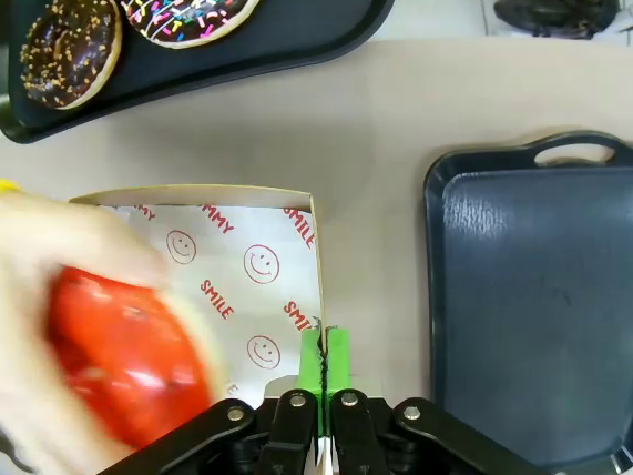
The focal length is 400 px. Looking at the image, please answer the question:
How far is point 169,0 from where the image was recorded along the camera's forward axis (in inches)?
11.87

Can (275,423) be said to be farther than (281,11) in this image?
No

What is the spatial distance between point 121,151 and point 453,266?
0.33 m

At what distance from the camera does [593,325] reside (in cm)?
33.1

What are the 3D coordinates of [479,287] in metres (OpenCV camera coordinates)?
(0.146, 0.045, 0.340)

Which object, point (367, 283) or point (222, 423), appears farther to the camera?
point (367, 283)

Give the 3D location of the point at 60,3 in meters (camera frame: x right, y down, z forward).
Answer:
(-0.283, -0.260, 0.326)

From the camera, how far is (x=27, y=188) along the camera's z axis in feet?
1.27

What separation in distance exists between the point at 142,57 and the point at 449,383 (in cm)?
43.8

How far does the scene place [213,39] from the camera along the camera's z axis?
31.6 centimetres

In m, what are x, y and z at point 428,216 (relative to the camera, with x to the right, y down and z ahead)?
(0.088, -0.016, 0.309)

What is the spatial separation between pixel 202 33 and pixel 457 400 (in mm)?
416

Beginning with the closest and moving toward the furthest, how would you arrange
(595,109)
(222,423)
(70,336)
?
1. (222,423)
2. (70,336)
3. (595,109)

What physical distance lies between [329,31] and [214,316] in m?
0.26

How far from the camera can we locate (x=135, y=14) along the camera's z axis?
30.9 cm

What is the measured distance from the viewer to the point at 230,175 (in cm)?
35.3

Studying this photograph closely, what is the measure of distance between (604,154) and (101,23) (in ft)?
1.62

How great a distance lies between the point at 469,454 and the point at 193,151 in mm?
338

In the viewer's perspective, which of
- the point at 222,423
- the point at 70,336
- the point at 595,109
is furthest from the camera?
the point at 595,109

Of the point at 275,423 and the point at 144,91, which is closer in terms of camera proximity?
the point at 275,423

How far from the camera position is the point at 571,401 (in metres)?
0.35

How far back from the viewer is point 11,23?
1.146 ft

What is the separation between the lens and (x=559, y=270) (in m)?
0.33
